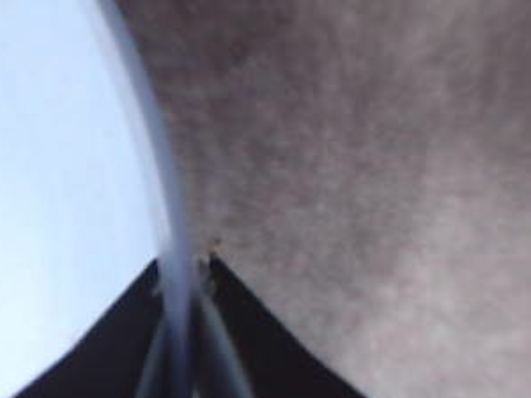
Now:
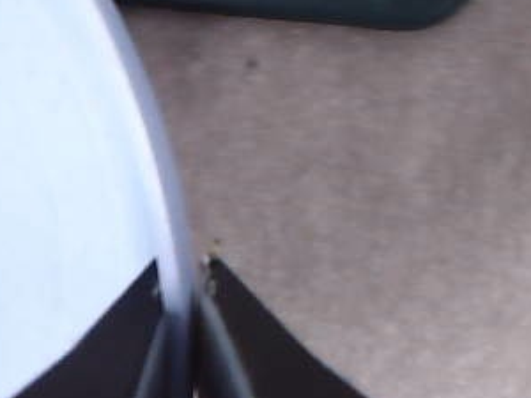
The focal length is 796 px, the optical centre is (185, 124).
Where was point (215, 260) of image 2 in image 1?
on the gripper
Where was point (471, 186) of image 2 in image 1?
[514, 75]
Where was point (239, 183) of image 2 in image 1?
[154, 75]
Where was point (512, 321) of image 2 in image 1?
out of view
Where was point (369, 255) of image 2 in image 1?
[349, 185]
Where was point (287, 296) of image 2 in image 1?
[231, 243]
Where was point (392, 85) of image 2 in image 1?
out of view
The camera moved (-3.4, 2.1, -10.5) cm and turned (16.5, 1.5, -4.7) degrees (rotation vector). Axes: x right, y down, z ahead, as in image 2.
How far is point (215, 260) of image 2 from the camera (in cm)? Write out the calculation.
Same point in image 1: it moves with the camera, so can't triangulate
Estimated depth ≈ 12.9 cm
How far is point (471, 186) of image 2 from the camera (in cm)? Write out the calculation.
Same point in image 1: (514, 75)
Lens distortion: small
Without the rotation = (514, 75) rotated by (-16.5, -1.5, 4.7) degrees = (492, 334)
Disparity in y = 334 - 186 = 148 px
Pixels from centre = 334 - 124 = 210 px
Depth = (focal length · move down - pixels from centre · move ahead) / disparity = (796 · 2.1 - 210 · (-10.5)) / 148 = (1671.6 - (-2205)) / 148 = 3876.6 / 148 = 26.2 cm
